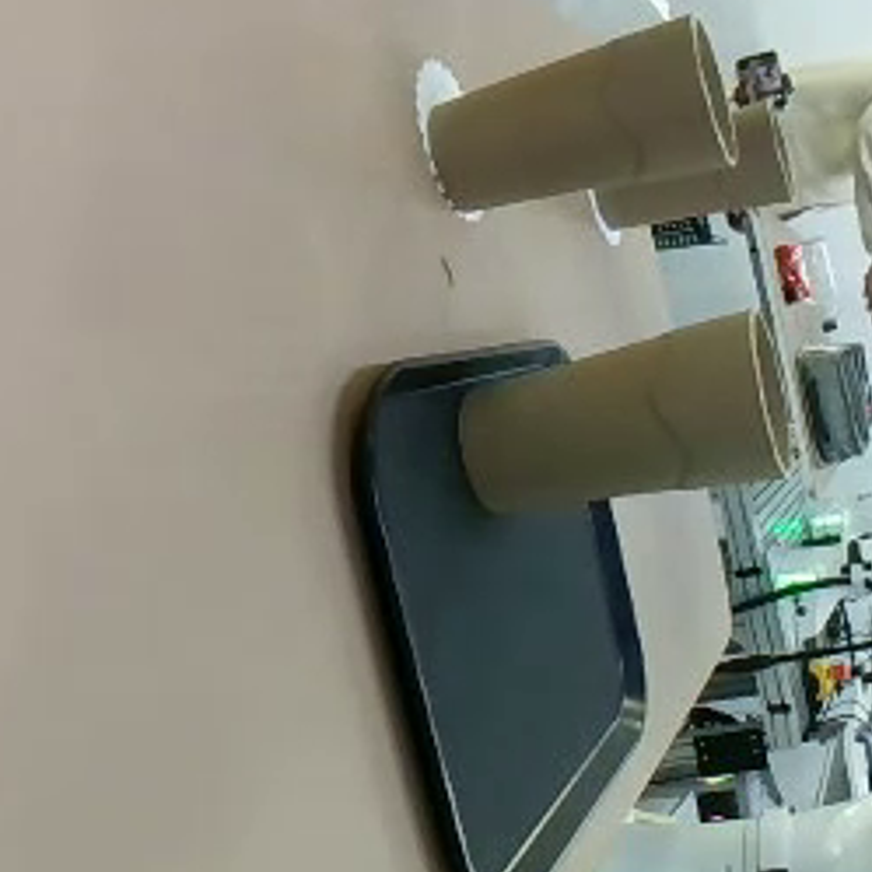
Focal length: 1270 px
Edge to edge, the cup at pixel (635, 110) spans 71 millimeters.
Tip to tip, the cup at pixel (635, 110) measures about 165 millimeters.
